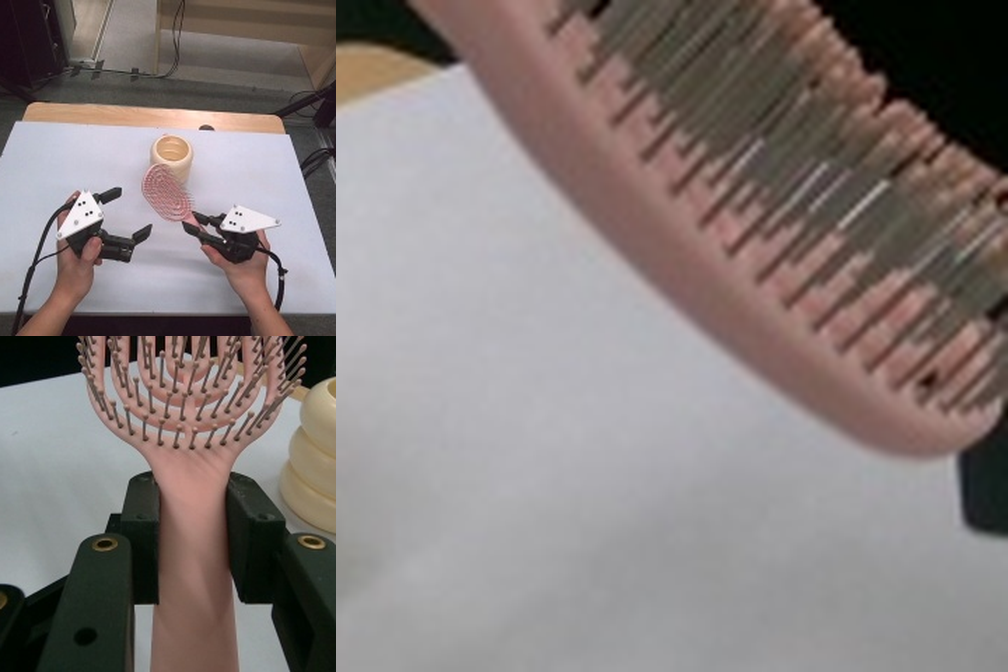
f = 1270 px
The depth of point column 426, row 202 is 492 millimeters.
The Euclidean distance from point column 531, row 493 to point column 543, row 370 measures 62 millimeters.
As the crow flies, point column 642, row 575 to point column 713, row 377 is 99 millimeters.
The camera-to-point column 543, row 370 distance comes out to 403 millimeters.
